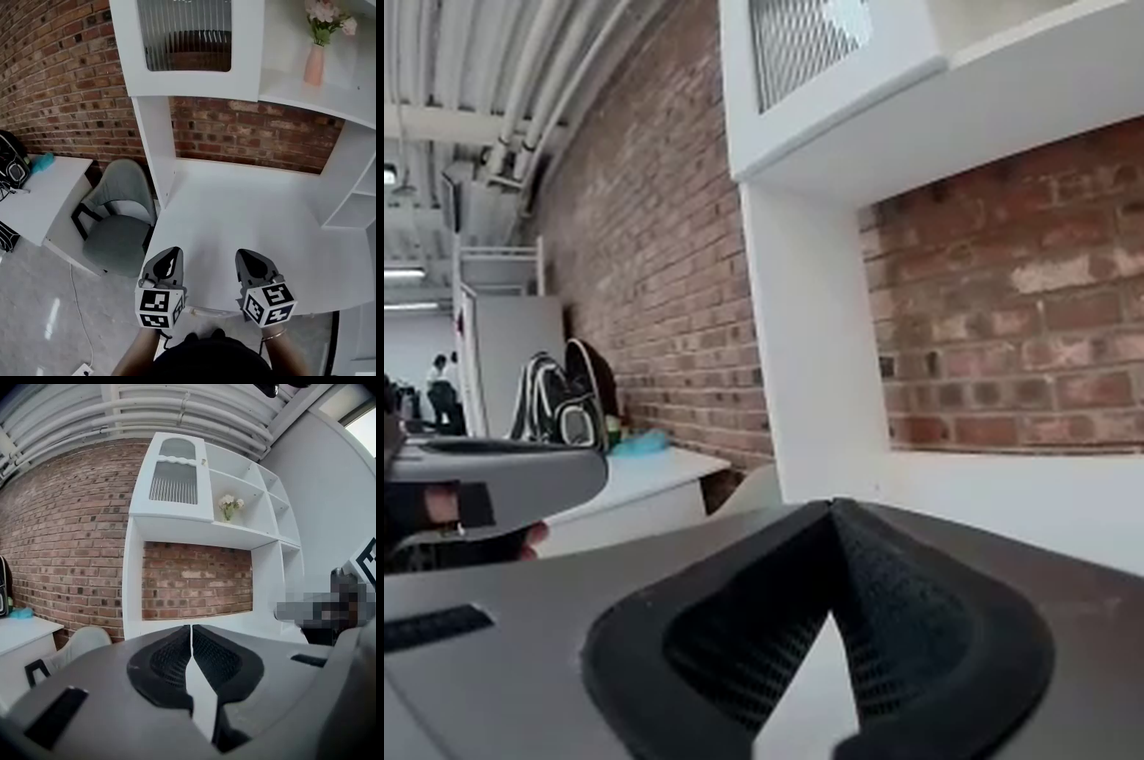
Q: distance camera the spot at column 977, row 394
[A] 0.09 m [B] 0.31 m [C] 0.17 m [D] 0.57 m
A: D
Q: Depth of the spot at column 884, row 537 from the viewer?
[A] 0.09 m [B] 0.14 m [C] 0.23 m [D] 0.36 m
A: A
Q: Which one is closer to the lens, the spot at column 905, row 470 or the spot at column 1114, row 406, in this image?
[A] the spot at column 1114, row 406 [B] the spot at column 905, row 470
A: A
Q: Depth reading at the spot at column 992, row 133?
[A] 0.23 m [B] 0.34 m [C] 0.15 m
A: B
